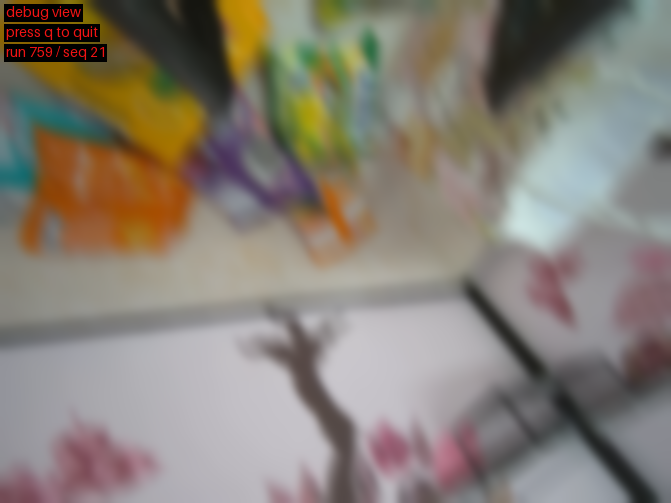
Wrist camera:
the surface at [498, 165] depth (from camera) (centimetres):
23.0
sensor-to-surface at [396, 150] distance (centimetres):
37.9
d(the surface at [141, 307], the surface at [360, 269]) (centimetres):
40.1
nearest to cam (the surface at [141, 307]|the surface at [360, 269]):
surface at [141, 307]
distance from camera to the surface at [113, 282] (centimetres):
44.9
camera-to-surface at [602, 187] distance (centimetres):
27.6
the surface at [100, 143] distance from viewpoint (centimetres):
31.2
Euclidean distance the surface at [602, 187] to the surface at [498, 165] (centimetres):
15.2
